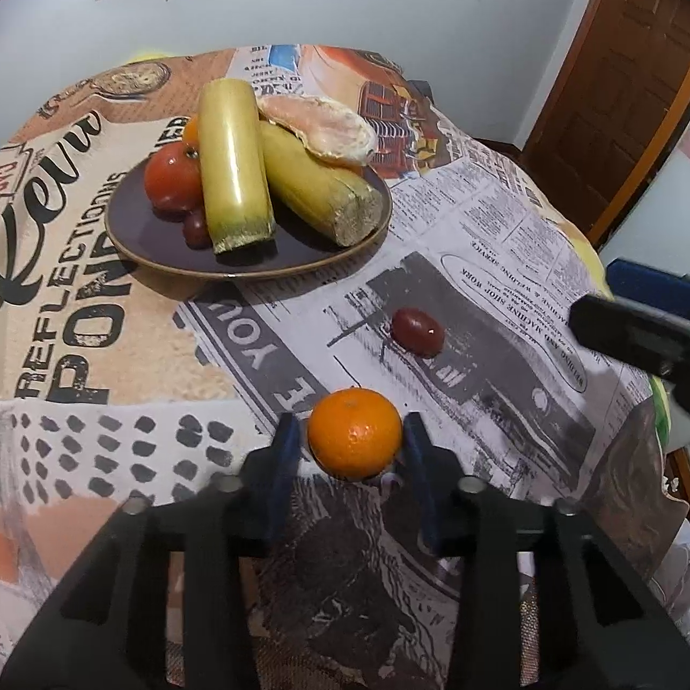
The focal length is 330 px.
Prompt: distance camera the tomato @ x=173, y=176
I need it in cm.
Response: The depth is 15.4 cm.

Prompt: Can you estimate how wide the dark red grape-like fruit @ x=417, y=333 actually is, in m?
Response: Looks like 0.030 m.

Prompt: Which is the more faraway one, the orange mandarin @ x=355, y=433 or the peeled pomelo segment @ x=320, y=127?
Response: That would be the peeled pomelo segment.

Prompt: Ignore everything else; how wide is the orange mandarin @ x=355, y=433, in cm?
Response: Approximately 3.4 cm.

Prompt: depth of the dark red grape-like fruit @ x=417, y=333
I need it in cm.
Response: Roughly 15.9 cm.

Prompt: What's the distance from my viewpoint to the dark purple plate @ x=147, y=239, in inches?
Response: Somewhere near 6.1 in.

